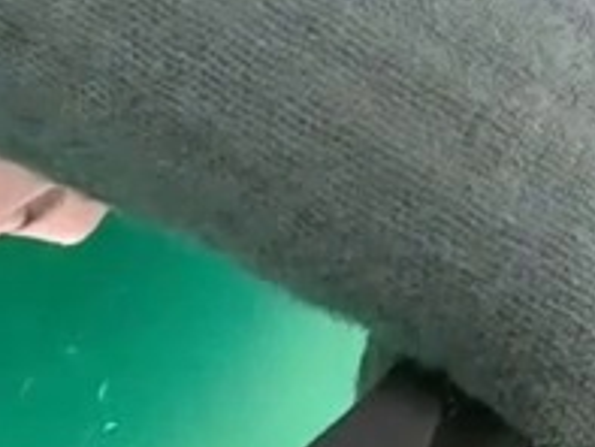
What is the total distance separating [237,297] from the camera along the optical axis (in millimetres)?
243

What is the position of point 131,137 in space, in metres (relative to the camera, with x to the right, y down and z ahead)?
(-0.013, -0.007, 0.080)

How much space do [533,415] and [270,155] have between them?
2.8 centimetres

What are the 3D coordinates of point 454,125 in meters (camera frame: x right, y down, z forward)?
(0.013, -0.008, 0.078)

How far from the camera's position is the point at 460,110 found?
7.8 cm

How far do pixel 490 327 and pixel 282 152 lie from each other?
0.86 inches

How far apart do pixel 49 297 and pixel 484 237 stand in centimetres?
16.0

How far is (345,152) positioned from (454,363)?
1.8 centimetres

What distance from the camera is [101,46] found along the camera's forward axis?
0.255 ft

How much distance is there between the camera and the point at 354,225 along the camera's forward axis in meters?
0.079

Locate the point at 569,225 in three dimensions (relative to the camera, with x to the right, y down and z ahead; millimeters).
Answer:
(22, 0, 78)

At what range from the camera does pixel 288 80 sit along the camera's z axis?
7.7 centimetres

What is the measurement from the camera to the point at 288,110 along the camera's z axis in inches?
3.06

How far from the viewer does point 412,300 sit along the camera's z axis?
0.262ft

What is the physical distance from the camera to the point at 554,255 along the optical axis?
0.077 meters

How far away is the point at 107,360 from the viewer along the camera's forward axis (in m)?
0.224
